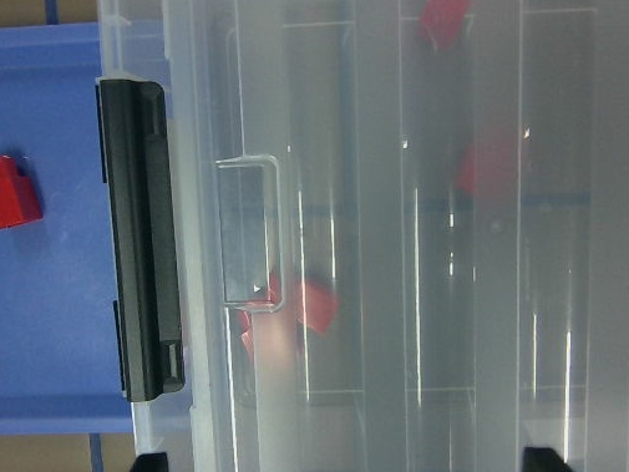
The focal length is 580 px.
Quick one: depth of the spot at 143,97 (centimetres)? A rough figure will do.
About 30 cm.

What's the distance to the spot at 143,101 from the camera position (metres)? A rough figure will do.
About 0.30 m.

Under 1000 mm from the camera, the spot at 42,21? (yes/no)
Yes.

